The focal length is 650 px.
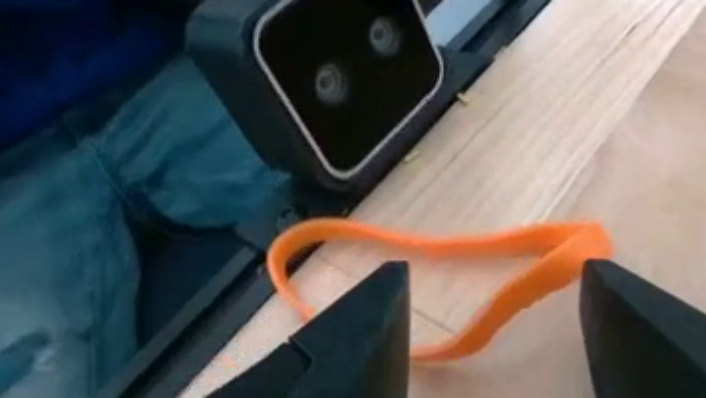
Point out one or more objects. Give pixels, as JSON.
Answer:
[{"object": "orange rubber band", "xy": [428, 269]}]

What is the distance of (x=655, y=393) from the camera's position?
0.244ft

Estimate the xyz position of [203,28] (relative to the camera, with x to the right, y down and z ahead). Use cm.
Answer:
(-3.2, -3.7, 14.4)

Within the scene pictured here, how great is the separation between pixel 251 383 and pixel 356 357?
0.01 metres

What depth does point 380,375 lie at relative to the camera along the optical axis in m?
0.08

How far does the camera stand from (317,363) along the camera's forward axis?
7.0cm

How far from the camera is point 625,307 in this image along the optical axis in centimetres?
8.3

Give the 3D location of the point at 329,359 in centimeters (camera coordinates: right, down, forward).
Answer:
(-0.2, 1.7, 7.1)

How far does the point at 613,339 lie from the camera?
0.09 m

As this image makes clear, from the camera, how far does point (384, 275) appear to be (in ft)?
0.33

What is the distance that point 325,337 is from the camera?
3.02 inches

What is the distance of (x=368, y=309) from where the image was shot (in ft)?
0.28
